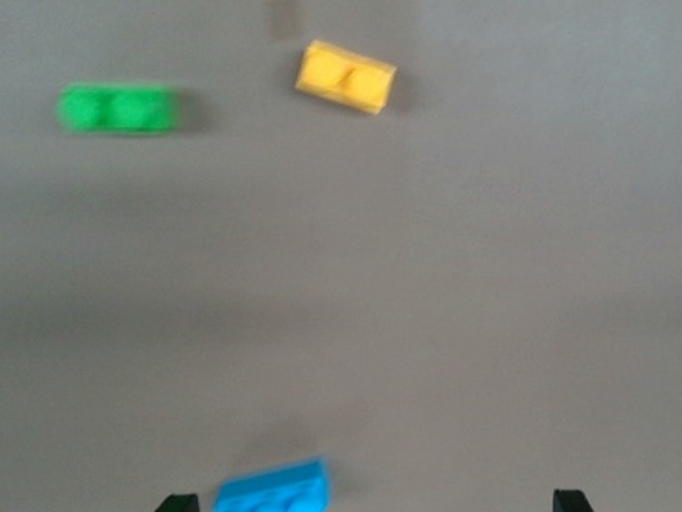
1. Splitting the image with a vertical line between the blue brick near (287, 494) and the green brick near (91, 109), is the green brick near (91, 109) in the left or right part?
Left.
2. On a round trip from its current spot to the green brick near (91, 109) and back, does the gripper's return leg head left in the camera view?
No.
